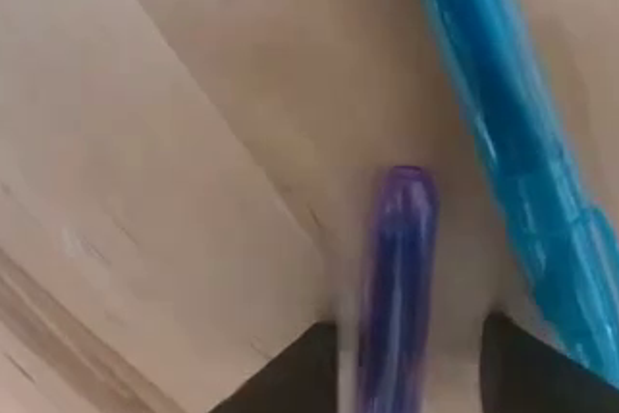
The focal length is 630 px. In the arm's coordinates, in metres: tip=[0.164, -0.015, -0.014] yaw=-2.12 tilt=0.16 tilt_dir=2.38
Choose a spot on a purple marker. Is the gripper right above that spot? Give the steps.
Purple marker: pixel (392, 361)
Where the gripper would land: (412, 345)
Error right in the image ~ -0.004 m
Error up in the image ~ 0.000 m
Image right, in the arm's axes = (cos(yaw), sin(yaw)) = (cos(-2.12), sin(-2.12)) = (-0.522, -0.853)
Image up, in the arm's axes = (-sin(yaw), cos(yaw)) = (0.853, -0.522)
Move = error right * image right + error up * image up = -0.004 * (-0.522, -0.853) + 0.000 * (0.853, -0.522) = (0.002, 0.003) m
Goal = tip + move = (0.164, -0.015) + (0.002, 0.003) = (0.166, -0.012) m
Distance to move = sqrt(0.002**2 + 0.003**2) = 0.004 m
Lined up (within 0.02 m)? 0.004 < 0.02, so yes
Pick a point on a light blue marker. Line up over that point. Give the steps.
Light blue marker: pixel (523, 141)
Where the gripper would land: (412, 345)
Error right in the image ~ 0.013 m
Error up in the image ~ 0.038 m
Image right, in the arm's axes = (cos(yaw), sin(yaw)) = (cos(-2.12), sin(-2.12)) = (-0.522, -0.853)
Image up, in the arm's axes = (-sin(yaw), cos(yaw)) = (0.853, -0.522)
Move = error right * image right + error up * image up = 0.013 * (-0.522, -0.853) + 0.038 * (0.853, -0.522) = (0.026, -0.031) m
Goal = tip + move = (0.164, -0.015) + (0.026, -0.031) = (0.190, -0.046) m
Distance to move = sqrt(0.026**2 + (-0.031)**2) = 0.040 m
Lined up already (within 0.02 m)? 0.040 >= 0.02, so no
